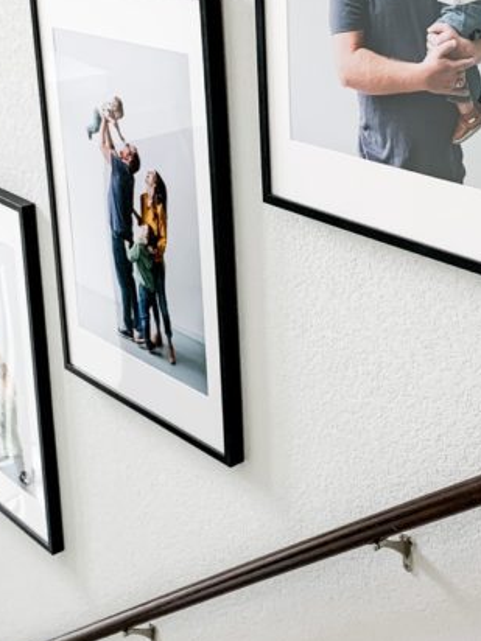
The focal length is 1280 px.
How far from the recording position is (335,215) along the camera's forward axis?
1.87 metres

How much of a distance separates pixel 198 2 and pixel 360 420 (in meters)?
0.71

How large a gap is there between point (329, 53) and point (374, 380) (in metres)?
0.50

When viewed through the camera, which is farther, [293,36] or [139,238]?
[139,238]

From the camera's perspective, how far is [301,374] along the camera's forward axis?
82.7 inches

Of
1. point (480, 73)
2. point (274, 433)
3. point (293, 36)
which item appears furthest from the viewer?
point (274, 433)

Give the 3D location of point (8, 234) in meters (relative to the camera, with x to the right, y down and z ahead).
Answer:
(-0.50, -0.19, 2.79)

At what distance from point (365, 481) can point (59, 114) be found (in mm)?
961

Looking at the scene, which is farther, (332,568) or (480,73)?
(332,568)

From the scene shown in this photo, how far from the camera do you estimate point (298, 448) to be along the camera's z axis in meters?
2.16

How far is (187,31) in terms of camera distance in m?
2.06

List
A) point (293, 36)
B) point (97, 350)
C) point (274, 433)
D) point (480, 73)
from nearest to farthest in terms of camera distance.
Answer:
point (480, 73) < point (293, 36) < point (274, 433) < point (97, 350)

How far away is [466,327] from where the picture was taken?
175 cm

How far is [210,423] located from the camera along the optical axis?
91.0 inches

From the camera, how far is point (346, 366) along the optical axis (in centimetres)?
200

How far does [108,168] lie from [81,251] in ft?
0.77

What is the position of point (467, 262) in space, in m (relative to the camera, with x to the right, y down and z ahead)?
(0.30, -0.08, 1.67)

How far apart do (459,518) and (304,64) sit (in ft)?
2.27

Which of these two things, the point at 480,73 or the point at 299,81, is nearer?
the point at 480,73

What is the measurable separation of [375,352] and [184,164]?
0.50m

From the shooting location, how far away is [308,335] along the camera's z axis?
2.05 meters

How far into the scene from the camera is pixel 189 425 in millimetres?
2383

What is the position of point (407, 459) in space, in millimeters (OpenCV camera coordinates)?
(248, 205, 1933)
